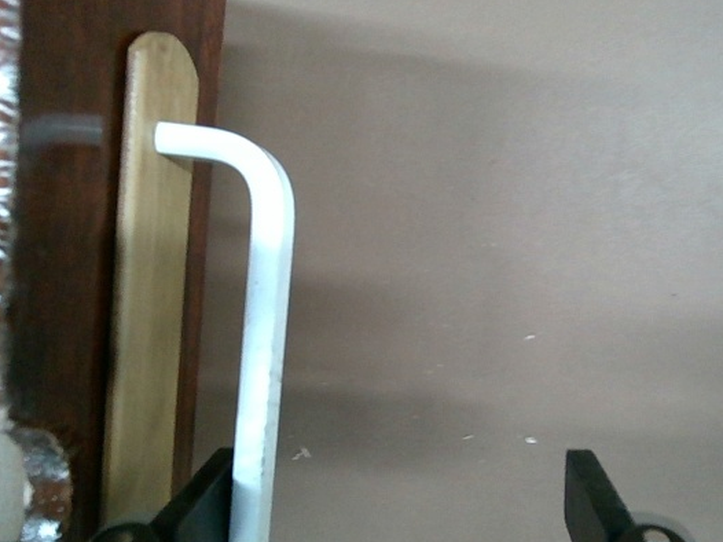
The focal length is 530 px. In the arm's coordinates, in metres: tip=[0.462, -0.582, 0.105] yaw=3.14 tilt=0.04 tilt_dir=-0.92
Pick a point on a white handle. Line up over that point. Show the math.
White handle: at (179, 139)
Spot straight below the gripper: (428, 383)
Offset right in the picture ≈ -0.051 m
Offset up in the picture ≈ 0.099 m
Picture right, in the arm's axes = (cos(yaw), sin(yaw)) = (cos(3.14), sin(3.14)) = (-1.000, 0.002)
Picture up, in the arm's axes = (-sin(yaw), cos(yaw)) = (-0.002, -1.000)
Move = offset right × picture right + offset up × picture up = -0.051 × (-1.000, 0.002) + 0.099 × (-0.002, -1.000) = (0.051, -0.099) m
Target = tip + move = (0.462, -0.582) + (0.051, -0.099) = (0.513, -0.681) m
Length of the move = √(0.051² + (-0.099)²) = 0.111 m
Lined up before the move (within 0.02 m)? 0.111 ≥ 0.02, so no
